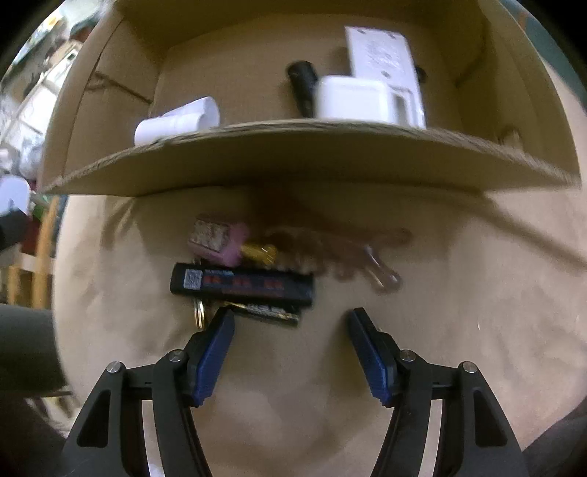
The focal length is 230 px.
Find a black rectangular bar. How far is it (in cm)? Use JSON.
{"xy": [242, 285], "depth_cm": 11.6}
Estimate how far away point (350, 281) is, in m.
0.121
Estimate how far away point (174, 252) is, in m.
0.139
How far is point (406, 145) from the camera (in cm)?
5.1
